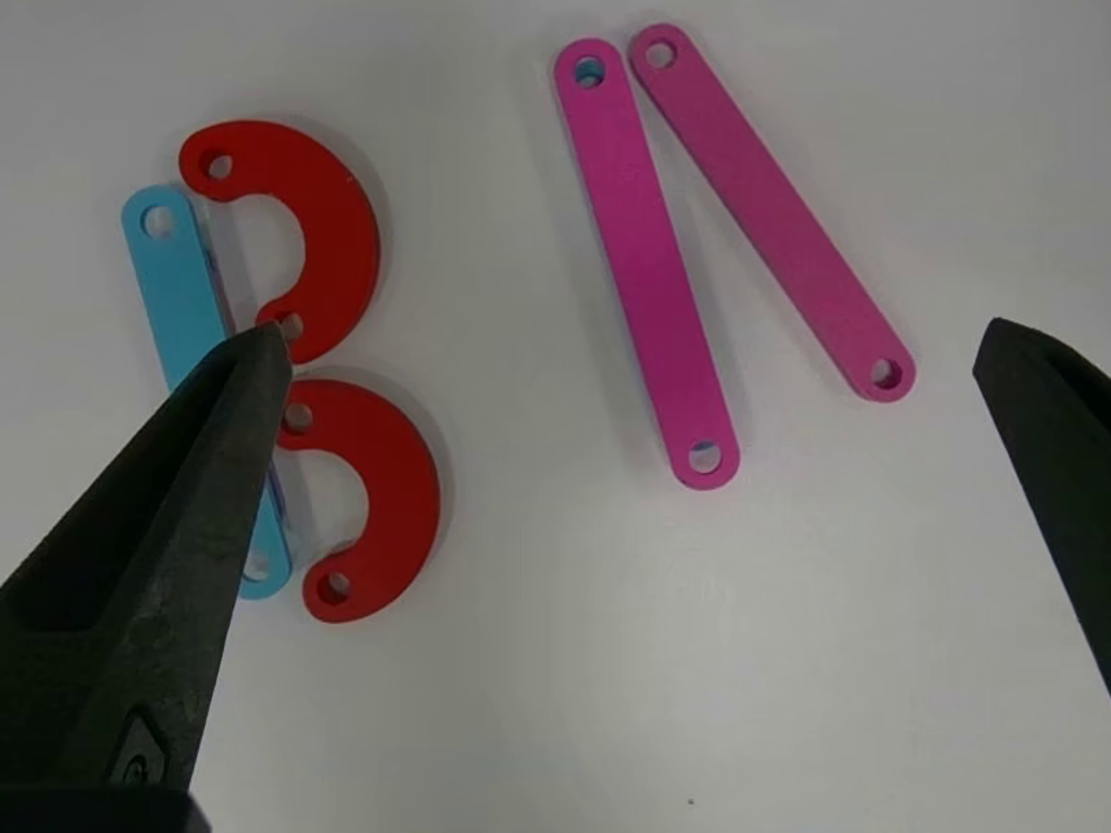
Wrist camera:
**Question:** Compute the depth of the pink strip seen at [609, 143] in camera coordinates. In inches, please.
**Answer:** 9.9 in.

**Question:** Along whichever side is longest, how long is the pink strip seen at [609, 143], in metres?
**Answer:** 0.133 m.

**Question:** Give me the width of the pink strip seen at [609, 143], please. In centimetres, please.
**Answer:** 1.9 cm.

